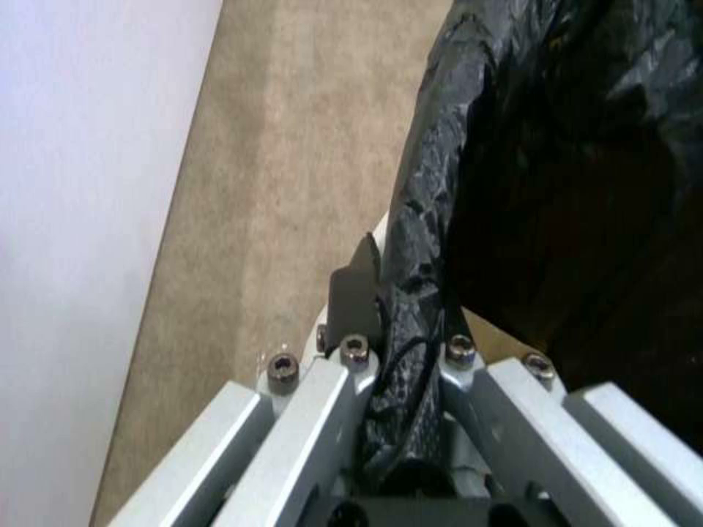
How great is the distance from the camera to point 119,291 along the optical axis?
46.2cm

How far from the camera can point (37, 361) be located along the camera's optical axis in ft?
1.078

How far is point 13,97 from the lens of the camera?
303 millimetres

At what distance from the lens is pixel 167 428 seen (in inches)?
18.41

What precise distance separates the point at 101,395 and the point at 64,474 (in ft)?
0.248

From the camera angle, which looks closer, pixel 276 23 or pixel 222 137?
pixel 222 137

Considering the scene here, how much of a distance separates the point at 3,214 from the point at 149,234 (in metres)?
0.247

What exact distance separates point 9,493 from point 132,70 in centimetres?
39.5

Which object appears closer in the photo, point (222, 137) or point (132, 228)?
point (132, 228)

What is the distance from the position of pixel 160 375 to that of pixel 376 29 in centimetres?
79.8

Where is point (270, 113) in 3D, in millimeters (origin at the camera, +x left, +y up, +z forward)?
(174, 240, 758)

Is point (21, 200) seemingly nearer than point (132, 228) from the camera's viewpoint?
Yes

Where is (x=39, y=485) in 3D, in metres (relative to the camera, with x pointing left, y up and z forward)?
(0.295, -0.157, 0.332)

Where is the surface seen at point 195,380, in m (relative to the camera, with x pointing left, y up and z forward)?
(0.221, -0.124, 0.499)

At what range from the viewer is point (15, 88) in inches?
12.03

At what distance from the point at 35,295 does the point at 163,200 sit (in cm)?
28.0

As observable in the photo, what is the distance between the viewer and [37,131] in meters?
0.328

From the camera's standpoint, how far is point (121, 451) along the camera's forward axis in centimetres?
45.2

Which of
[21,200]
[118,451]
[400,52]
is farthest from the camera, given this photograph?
[400,52]

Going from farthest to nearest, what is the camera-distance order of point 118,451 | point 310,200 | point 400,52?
point 400,52 → point 310,200 → point 118,451

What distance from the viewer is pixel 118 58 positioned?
17.95 inches

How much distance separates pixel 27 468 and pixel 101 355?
120mm

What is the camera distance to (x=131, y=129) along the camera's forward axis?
48.8 centimetres
